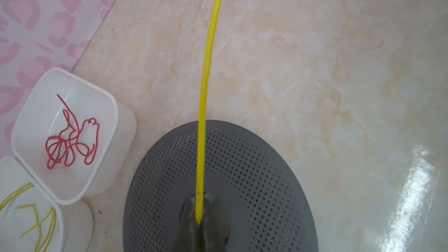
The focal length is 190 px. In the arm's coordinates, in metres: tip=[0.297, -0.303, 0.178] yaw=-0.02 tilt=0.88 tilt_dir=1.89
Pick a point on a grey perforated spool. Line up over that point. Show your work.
Grey perforated spool: at (256, 181)
Going straight down, the gripper lands at: (236, 192)
Offset right in the picture ≈ 0.020 m
Offset up in the picture ≈ 0.009 m
Picture right, in the arm's axes = (cos(yaw), sin(yaw)) = (cos(-0.02), sin(-0.02)) = (1.000, -0.020)
Picture up, in the arm's axes = (-sin(yaw), cos(yaw)) = (0.020, 1.000)
Move = offset right · picture right + offset up · picture up = 0.020 · (1.000, -0.020) + 0.009 · (0.020, 1.000) = (0.020, 0.009) m
Target = tip + move = (0.297, -0.303) + (0.020, 0.009) = (0.317, -0.294) m
Length of the move = √(0.020² + 0.009²) = 0.022 m
Lined up to begin with (within 0.02 m)? 0.022 ≥ 0.02, so no
